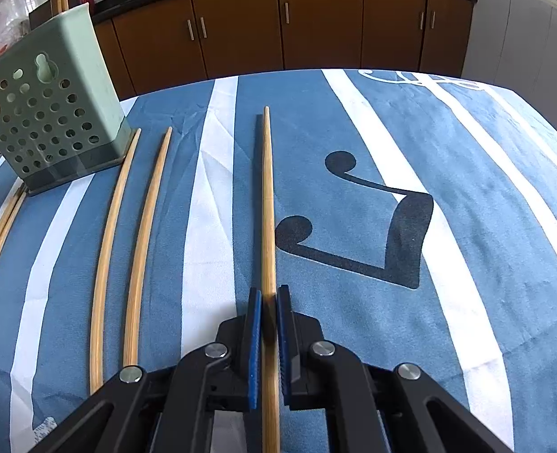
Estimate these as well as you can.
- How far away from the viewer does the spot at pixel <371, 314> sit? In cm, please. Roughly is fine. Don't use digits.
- twelve centimetres
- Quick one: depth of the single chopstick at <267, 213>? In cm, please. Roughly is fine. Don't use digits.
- sixteen centimetres
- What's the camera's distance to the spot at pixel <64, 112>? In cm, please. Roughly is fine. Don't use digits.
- fifteen centimetres
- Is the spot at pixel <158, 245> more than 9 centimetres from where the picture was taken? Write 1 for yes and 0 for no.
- 1
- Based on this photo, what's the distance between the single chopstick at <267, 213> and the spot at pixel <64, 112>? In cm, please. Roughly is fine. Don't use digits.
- eighteen centimetres
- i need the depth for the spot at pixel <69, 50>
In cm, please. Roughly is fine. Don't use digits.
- twelve centimetres
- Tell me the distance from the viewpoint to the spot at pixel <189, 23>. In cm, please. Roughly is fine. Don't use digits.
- ninety-one centimetres
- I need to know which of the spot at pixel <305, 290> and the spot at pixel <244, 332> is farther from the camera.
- the spot at pixel <305, 290>
